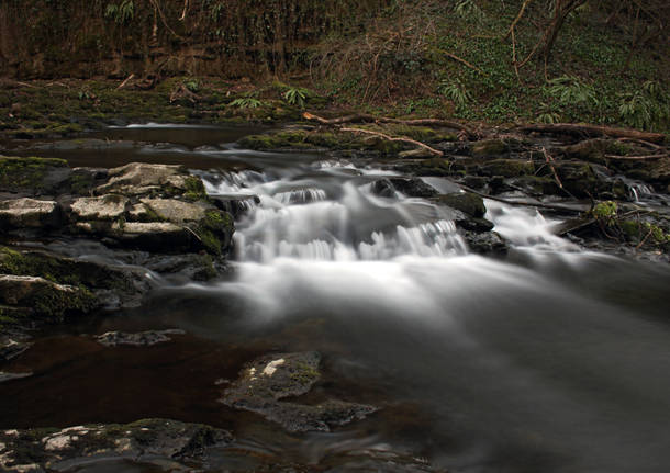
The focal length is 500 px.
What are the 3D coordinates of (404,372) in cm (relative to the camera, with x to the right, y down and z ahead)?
(55, 108, 393)

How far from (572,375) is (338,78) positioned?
51.4 feet

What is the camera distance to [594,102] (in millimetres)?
15812

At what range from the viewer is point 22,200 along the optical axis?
5602mm

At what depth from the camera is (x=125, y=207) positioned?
5.66m

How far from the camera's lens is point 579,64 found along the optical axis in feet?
62.0

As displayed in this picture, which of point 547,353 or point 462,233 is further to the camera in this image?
point 462,233

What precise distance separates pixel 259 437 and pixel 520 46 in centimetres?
1969

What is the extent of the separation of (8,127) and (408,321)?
11.6 meters

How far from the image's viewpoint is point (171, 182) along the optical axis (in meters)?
6.63

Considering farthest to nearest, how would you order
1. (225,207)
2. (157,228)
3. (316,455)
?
(225,207), (157,228), (316,455)

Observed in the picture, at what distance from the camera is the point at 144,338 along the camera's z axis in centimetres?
396

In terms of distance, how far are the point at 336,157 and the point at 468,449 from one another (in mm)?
8667

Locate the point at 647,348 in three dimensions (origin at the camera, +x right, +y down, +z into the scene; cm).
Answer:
(279, 100, 444)

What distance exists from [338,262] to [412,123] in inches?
337

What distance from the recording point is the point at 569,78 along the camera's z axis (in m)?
16.9

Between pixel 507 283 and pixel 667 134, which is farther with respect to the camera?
pixel 667 134

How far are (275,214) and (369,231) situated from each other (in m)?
1.39

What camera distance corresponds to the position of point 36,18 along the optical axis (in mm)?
19562

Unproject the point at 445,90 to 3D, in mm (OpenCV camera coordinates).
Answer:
(3668, -4854, 16500)

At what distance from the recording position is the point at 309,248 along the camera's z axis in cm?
668

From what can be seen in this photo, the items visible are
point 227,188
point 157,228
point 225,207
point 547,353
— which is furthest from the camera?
point 227,188

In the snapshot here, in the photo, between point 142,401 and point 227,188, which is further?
point 227,188
